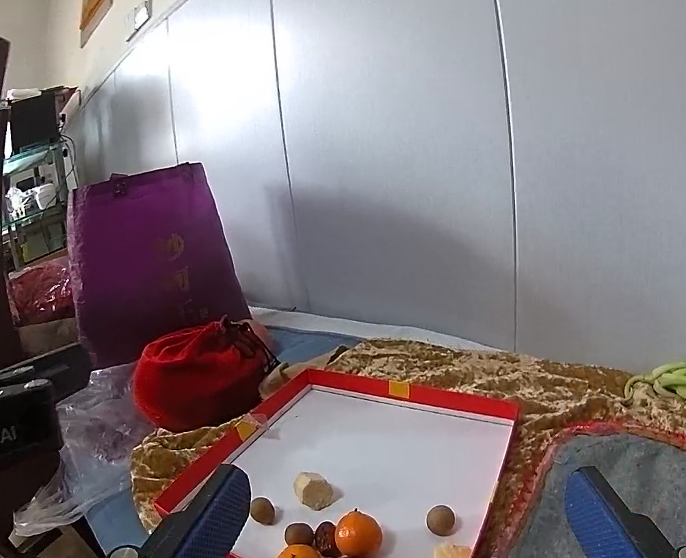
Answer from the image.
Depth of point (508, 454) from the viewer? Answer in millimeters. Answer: Roughly 332 mm
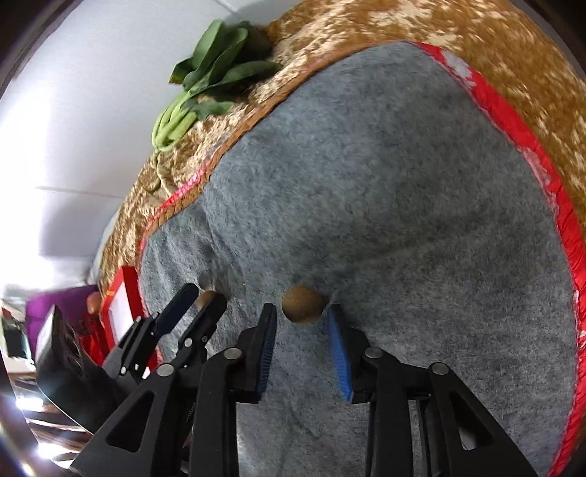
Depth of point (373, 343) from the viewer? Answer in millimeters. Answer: Roughly 106 mm
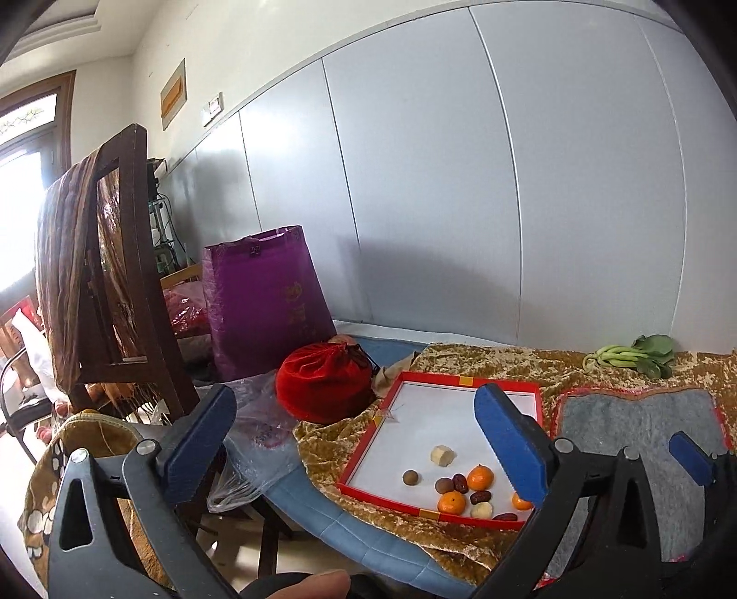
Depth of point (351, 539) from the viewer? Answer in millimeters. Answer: Roughly 255 mm
